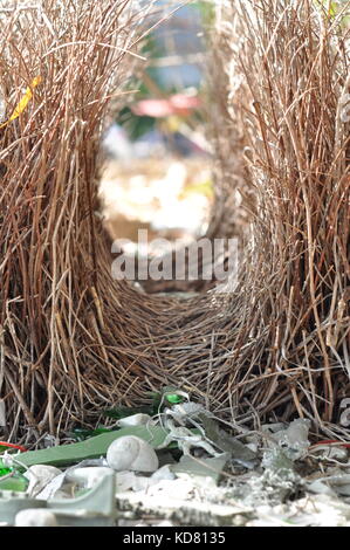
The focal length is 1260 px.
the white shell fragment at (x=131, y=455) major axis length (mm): 26
